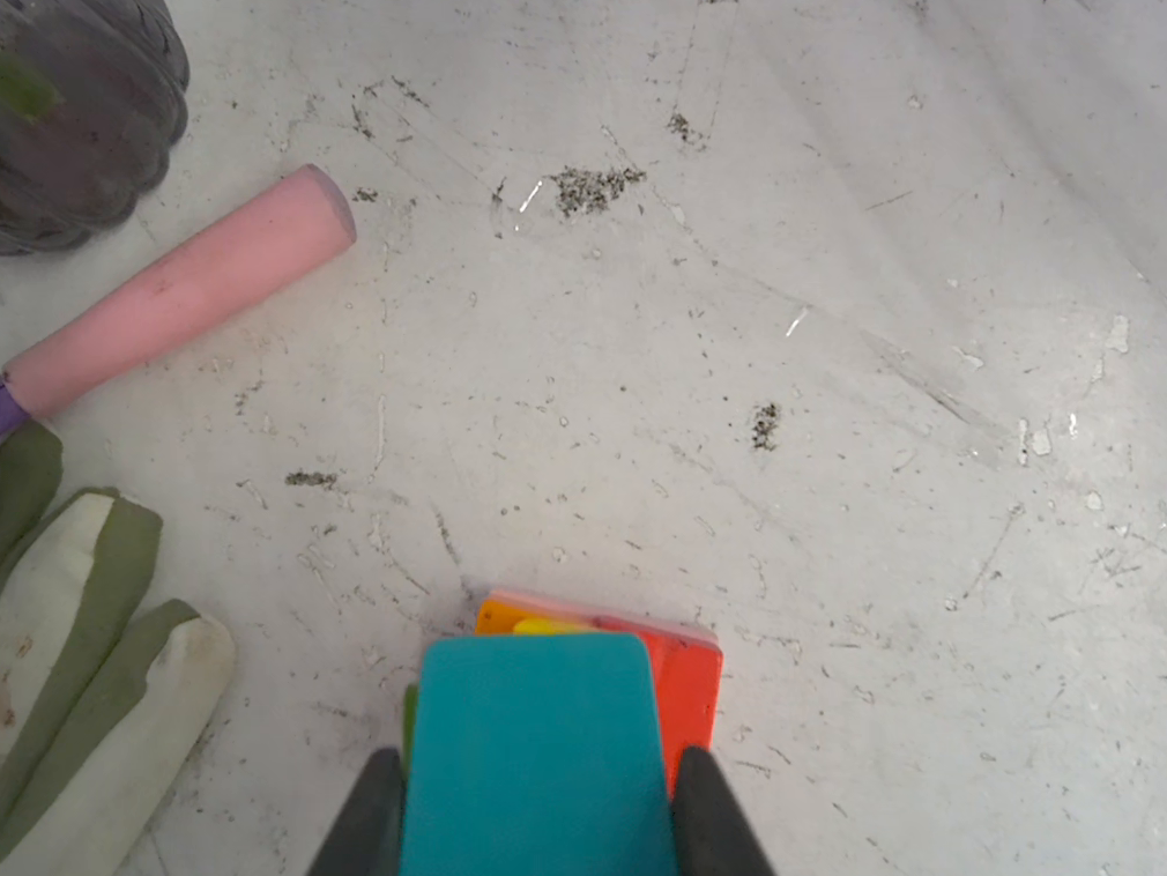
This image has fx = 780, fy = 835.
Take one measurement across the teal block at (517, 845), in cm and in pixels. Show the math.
Real span ≈ 2.8 cm
Edge pixels: (403, 845), (671, 845)
Span in pixels = 671 - 403 = 268 px
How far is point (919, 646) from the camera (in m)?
0.203
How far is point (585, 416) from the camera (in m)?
0.225
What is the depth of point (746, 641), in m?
0.208
